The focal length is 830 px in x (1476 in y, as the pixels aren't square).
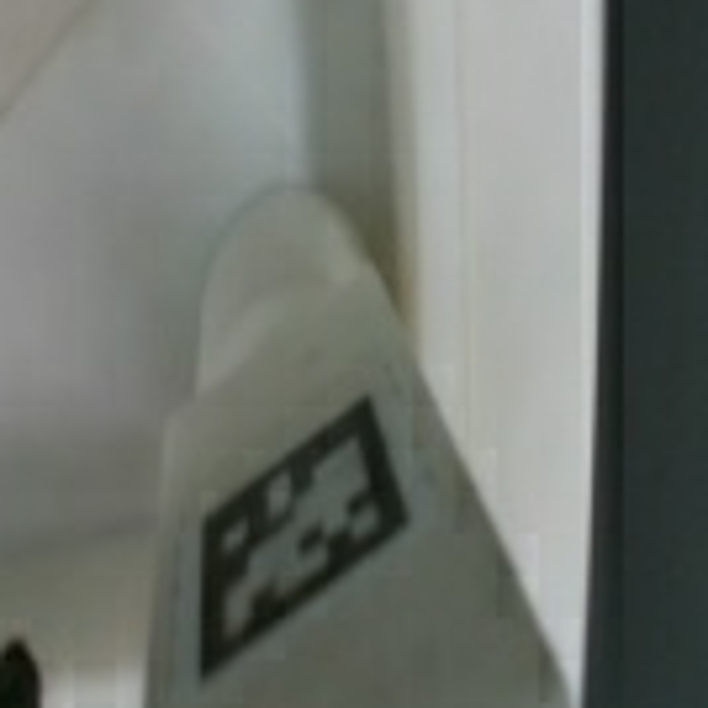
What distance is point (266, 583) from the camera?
0.275 feet

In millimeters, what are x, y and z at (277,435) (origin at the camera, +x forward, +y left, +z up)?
(98, 9, -5)

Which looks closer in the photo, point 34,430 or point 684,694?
point 34,430

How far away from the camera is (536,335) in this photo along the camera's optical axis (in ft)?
0.413

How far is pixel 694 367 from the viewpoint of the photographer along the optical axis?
0.164 m

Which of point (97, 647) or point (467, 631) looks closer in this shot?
point (467, 631)

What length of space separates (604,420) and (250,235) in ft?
0.244

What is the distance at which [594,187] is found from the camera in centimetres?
12.1

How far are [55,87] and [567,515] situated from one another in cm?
9.1

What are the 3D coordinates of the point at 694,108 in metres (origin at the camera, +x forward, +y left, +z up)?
(0.151, -0.061, 0.025)

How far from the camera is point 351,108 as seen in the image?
0.459 feet

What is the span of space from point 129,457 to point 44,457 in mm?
15

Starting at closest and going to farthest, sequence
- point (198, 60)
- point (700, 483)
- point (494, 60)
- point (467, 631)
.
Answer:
point (467, 631), point (494, 60), point (198, 60), point (700, 483)

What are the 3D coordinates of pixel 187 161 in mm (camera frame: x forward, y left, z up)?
(139, 28, 18)

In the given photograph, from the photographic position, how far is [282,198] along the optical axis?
140 millimetres

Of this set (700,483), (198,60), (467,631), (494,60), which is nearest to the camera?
(467,631)

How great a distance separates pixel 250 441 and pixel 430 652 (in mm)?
34

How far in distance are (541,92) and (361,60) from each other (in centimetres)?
3.4

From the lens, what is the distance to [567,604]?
13.9 cm

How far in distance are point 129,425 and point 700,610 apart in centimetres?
11.8

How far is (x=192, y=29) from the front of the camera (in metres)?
0.134

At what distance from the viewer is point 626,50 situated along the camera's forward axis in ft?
0.482
